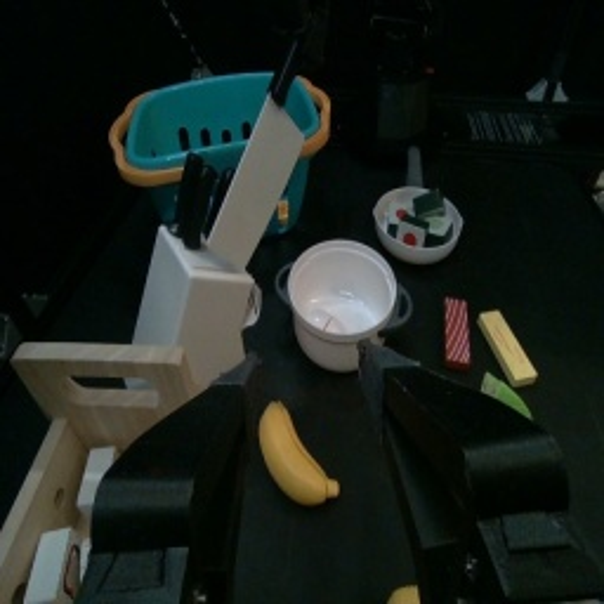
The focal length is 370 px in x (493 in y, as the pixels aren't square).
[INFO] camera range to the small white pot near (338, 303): 42.7 cm
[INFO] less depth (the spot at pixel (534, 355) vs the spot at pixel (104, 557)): The spot at pixel (104, 557)
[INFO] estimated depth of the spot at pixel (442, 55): 71.8 cm
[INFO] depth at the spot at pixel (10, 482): 33.4 cm
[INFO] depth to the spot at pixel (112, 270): 49.3 cm
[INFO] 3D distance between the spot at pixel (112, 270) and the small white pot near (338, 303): 30.6 cm
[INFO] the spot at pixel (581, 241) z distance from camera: 49.2 cm
